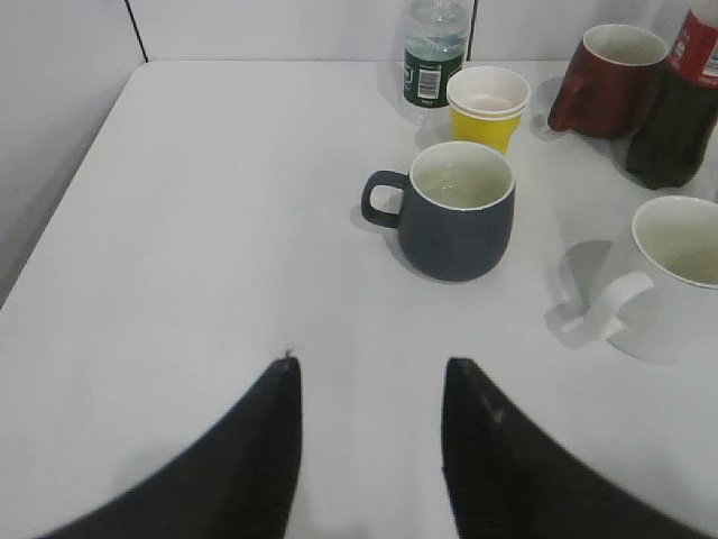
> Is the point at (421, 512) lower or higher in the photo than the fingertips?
In the photo, the point at (421, 512) appears lower than the fingertips.
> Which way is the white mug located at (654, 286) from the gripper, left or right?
Looks like right.
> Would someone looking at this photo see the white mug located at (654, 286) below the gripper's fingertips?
No.
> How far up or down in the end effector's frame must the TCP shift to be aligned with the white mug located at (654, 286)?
Shift 7.2 centimetres down.
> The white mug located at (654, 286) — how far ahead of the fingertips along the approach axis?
Still 22.3 centimetres.
